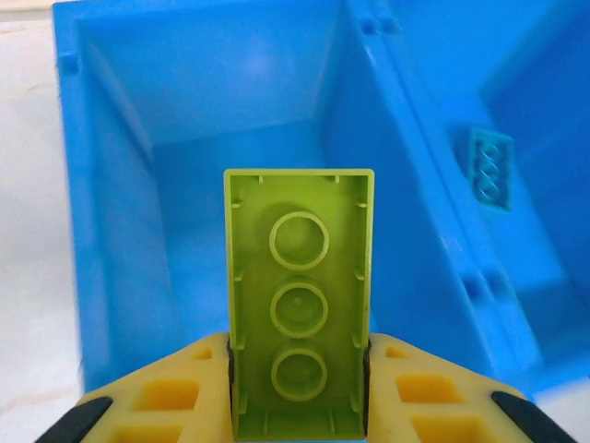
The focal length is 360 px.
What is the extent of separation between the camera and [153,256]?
8.20 inches

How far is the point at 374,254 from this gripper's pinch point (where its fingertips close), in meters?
0.129

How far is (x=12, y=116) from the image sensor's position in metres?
0.264

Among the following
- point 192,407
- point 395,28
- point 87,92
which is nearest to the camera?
point 192,407

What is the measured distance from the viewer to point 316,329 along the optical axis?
8.1 centimetres

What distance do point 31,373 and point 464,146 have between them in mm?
327

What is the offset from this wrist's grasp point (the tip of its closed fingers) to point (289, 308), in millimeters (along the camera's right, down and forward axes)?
(-3, -14, -9)

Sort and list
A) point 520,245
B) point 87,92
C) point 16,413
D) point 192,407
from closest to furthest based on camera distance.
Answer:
point 192,407 < point 87,92 < point 16,413 < point 520,245

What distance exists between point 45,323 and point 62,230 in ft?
0.198

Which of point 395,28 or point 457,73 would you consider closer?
point 395,28

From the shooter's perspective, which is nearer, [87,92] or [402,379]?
[402,379]

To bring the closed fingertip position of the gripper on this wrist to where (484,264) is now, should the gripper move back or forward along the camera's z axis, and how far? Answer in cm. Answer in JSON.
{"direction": "forward", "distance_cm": 5.0}

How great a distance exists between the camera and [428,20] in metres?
0.214

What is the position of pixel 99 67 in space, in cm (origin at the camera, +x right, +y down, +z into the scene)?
(-9.7, -7.5, 17.6)

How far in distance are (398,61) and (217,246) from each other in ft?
0.513

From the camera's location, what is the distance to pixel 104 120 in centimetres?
17.4

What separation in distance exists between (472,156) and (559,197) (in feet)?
0.219

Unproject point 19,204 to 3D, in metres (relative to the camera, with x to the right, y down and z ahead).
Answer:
(-0.187, -0.011, 0.244)

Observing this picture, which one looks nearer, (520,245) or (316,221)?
(316,221)

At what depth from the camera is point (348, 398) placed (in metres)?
0.067

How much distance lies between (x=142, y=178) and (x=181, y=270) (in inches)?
2.50

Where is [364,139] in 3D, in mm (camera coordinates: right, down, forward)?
(37, -44, 196)

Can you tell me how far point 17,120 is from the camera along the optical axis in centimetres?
26.3

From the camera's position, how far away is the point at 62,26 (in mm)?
160

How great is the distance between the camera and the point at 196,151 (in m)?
0.263

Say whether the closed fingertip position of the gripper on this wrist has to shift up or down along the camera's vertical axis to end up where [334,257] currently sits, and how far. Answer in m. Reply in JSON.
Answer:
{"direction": "up", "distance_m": 0.026}

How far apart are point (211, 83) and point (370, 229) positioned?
171mm
